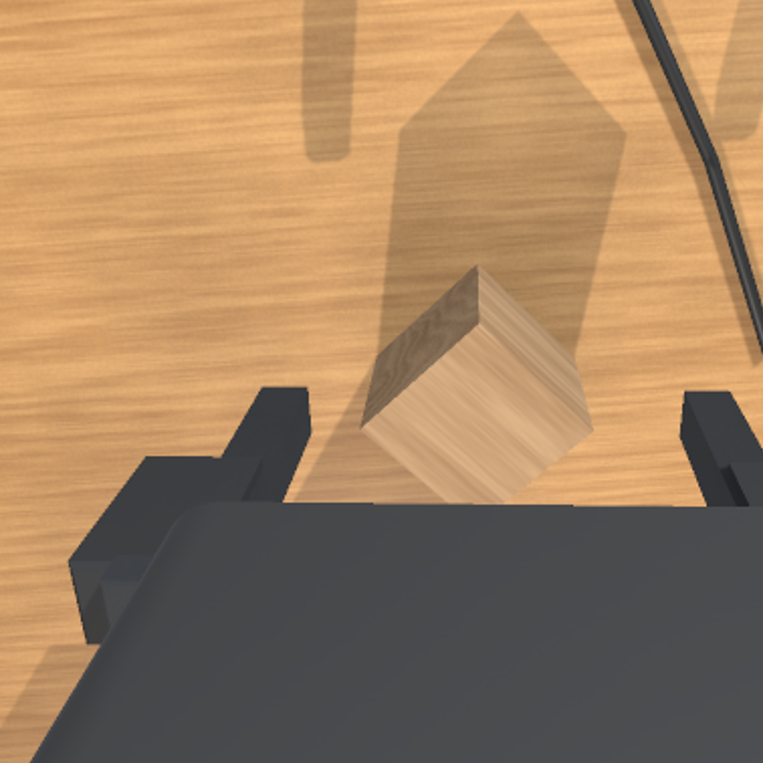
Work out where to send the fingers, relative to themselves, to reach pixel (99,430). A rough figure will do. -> Left: 10 cm; down: 2 cm; forward: 3 cm
